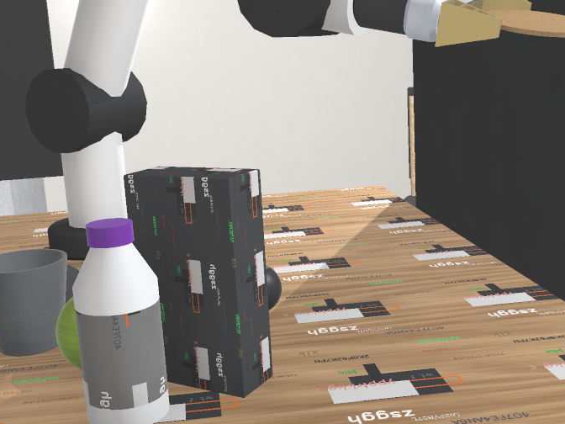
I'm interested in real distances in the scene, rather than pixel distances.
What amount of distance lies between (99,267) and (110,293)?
0.74 inches

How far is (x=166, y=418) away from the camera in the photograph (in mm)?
503

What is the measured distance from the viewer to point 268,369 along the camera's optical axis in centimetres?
55.4

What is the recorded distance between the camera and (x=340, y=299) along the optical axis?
2.380 feet

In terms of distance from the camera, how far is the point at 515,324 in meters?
0.638

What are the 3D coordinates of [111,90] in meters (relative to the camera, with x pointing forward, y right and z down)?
(0.906, -0.206, -0.146)

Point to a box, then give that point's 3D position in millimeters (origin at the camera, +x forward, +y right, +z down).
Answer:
(206, 272), at (520, -52, 41)

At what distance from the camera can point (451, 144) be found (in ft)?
3.700

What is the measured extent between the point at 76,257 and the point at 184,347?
0.417m

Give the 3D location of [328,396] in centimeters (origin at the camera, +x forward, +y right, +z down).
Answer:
(52.3, 3.2, 12.7)

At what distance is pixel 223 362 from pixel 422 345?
0.557 ft

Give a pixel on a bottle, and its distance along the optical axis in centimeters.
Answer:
[119, 329], 47.6 centimeters

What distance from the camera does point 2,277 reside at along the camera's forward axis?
59.9cm

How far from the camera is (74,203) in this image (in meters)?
0.936

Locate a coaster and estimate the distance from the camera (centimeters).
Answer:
(541, 23), 67.2 centimeters

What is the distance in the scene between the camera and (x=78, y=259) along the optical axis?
919 millimetres

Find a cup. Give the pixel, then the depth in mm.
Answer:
(23,298), 608 mm

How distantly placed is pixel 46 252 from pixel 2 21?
525mm
